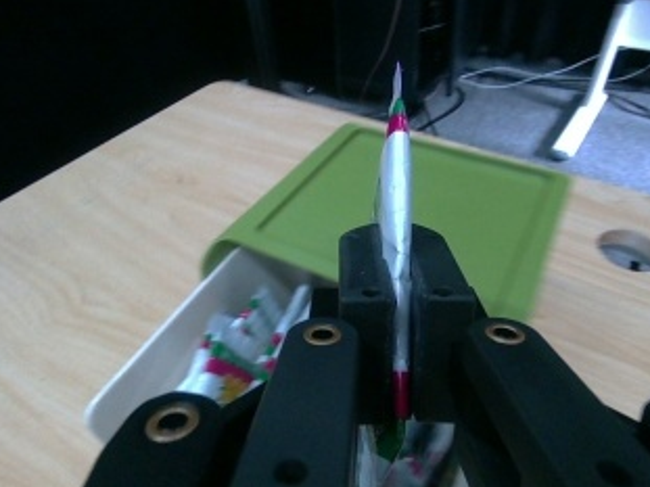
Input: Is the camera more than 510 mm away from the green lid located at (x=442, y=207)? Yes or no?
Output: No
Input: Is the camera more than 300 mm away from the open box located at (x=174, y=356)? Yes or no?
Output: No
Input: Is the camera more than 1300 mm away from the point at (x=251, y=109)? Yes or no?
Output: No
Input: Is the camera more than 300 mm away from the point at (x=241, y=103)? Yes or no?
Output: Yes
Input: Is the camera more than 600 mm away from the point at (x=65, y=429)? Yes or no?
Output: No
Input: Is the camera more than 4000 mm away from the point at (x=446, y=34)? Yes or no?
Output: No
